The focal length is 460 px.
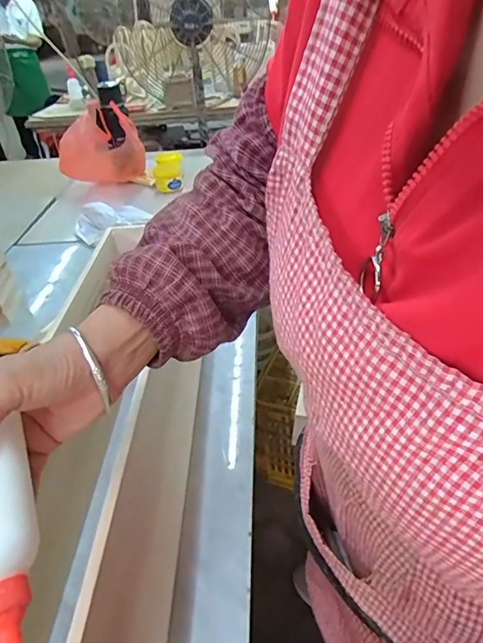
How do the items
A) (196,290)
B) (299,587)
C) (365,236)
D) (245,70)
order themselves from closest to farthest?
(365,236) < (196,290) < (299,587) < (245,70)

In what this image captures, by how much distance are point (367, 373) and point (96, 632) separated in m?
0.228

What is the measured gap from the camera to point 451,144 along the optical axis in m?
0.133

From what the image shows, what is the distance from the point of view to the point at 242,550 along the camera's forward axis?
1.585ft

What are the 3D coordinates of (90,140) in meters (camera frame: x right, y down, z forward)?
(-0.425, -0.510, 1.308)

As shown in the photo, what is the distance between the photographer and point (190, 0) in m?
1.602

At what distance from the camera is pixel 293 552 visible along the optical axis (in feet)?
3.694

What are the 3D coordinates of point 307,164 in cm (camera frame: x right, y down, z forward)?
(3.0, -7.3, 21.5)

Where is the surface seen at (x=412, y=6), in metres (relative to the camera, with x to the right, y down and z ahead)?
(0.064, -0.118, 0.174)

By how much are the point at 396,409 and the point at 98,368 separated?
0.615 ft

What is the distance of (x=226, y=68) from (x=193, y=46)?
2.999ft

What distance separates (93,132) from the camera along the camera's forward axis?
4.308ft

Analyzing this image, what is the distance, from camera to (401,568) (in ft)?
0.915

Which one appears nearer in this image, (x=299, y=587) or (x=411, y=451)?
(x=411, y=451)

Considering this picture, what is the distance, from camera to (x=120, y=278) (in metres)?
0.319

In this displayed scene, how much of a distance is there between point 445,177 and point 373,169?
0.193ft

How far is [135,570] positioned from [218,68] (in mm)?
2601

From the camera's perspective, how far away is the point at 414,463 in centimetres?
16.8

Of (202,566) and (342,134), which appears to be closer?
(342,134)

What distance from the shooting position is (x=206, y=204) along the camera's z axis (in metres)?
0.354

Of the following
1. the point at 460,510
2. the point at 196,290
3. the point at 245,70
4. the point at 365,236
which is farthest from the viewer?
the point at 245,70

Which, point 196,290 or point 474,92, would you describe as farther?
point 196,290

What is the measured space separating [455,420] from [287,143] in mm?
153
